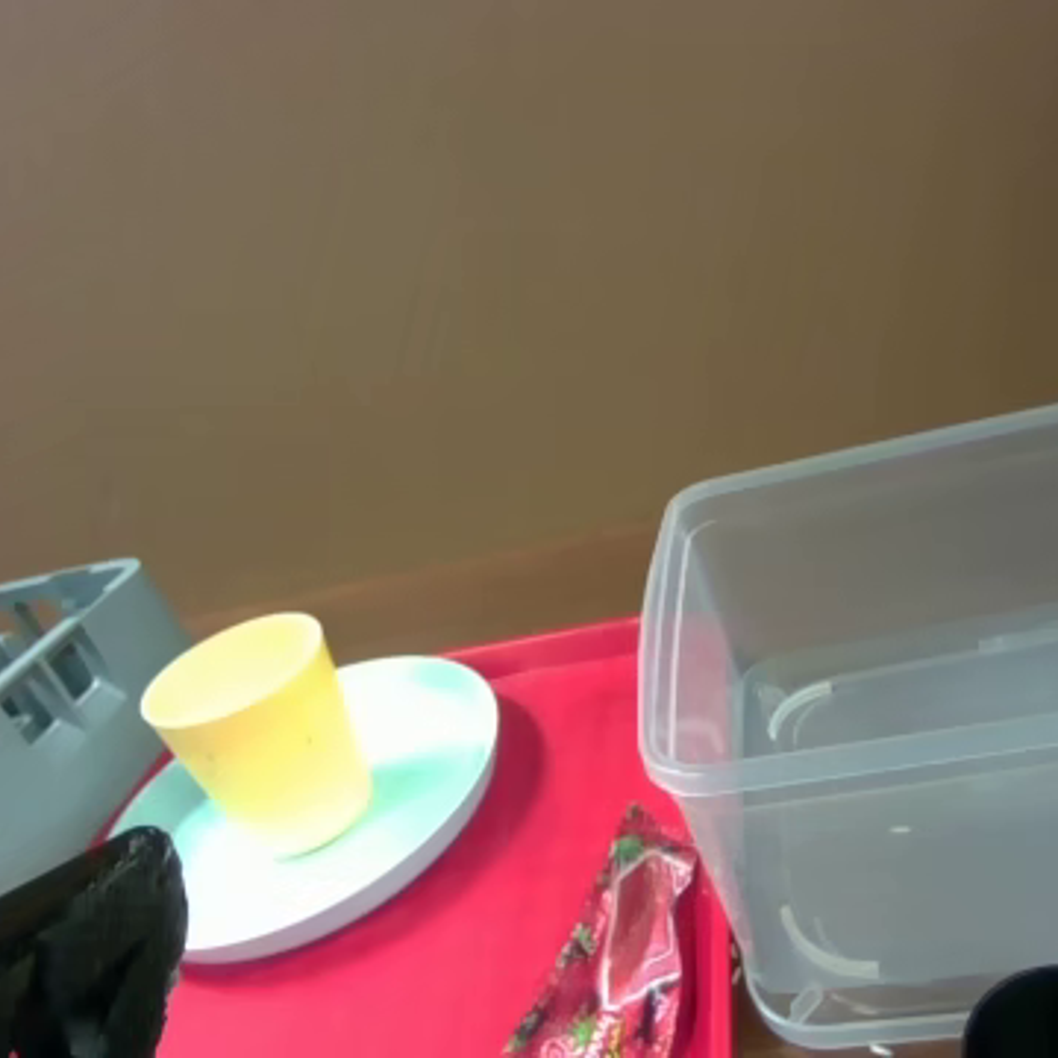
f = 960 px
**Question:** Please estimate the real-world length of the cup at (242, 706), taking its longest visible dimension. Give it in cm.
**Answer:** ~10.1 cm

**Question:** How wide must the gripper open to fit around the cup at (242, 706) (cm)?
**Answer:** ~6.5 cm

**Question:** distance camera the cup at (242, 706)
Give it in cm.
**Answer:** ~36.3 cm

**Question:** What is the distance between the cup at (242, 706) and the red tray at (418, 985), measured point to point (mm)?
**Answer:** ~122 mm

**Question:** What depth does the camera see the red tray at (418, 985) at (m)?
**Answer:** ~0.330 m

